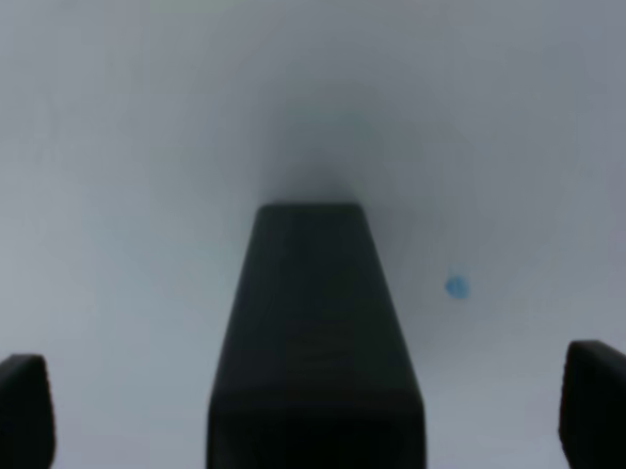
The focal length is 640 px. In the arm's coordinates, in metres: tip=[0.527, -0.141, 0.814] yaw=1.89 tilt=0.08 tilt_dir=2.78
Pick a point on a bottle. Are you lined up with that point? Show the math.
Bottle: pixel (313, 321)
Spot straight below the gripper: (310, 382)
Error right in the picture ≈ 0.001 m
Error up in the picture ≈ 0.010 m
Picture right, in the arm's axes = (cos(yaw), sin(yaw)) = (cos(1.89), sin(1.89)) = (-0.314, 0.949)
Picture up, in the arm's axes = (-sin(yaw), cos(yaw)) = (-0.949, -0.314)
Move = error right · picture right + error up · picture up = 0.001 · (-0.314, 0.949) + 0.010 · (-0.949, -0.314) = (-0.010, -0.002) m
Target = tip + move = (0.527, -0.141) + (-0.010, -0.002) = (0.517, -0.143) m
Distance to move = √((-0.010)² + (-0.002)²) = 0.010 m
Lined up (within 0.02 m)? 0.010 < 0.02, so yes
